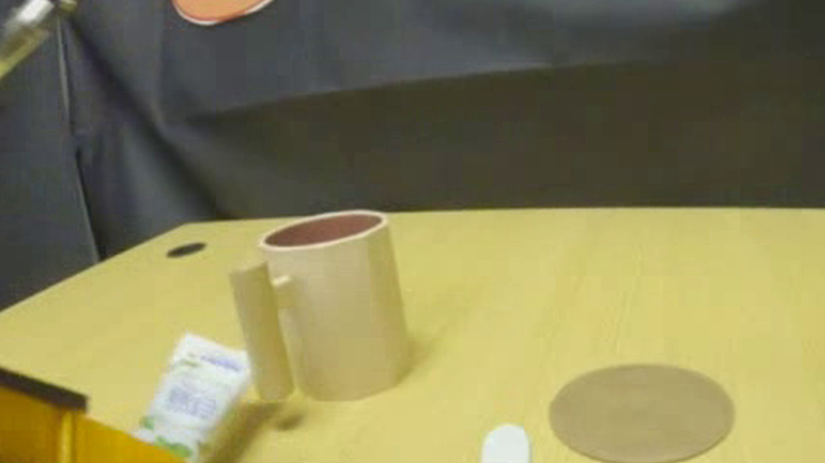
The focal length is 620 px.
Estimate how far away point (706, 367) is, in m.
0.349
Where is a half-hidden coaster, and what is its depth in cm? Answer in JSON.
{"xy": [642, 413], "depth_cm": 30.8}
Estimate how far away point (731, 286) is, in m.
0.465
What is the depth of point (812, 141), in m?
0.586
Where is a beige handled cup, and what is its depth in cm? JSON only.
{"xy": [317, 284], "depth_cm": 32.4}
